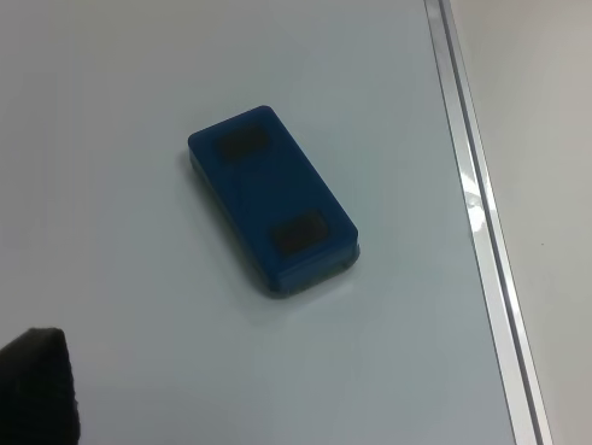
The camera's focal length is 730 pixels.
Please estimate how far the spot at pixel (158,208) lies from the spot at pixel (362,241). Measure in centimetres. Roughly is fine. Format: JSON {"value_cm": 12}
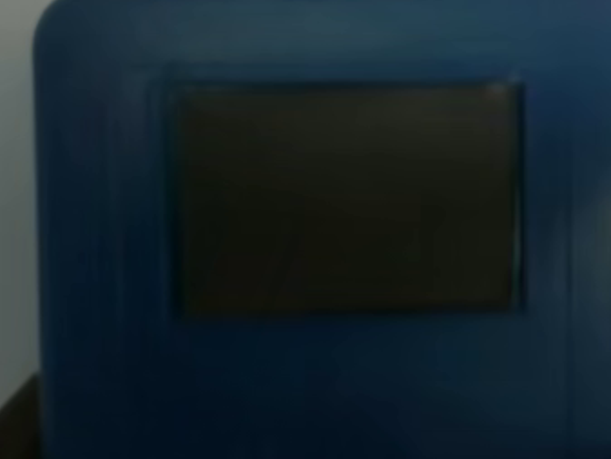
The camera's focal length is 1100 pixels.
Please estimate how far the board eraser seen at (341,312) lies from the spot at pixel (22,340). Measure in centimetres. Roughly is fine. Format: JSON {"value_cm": 7}
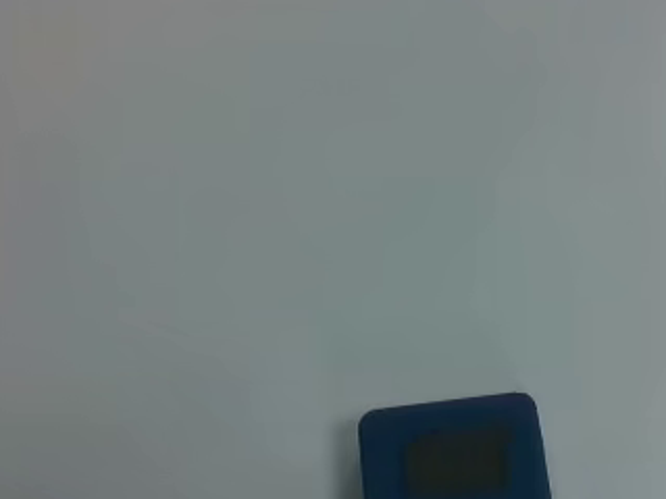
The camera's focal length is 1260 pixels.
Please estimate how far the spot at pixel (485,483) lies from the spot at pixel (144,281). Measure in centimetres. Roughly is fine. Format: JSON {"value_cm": 15}
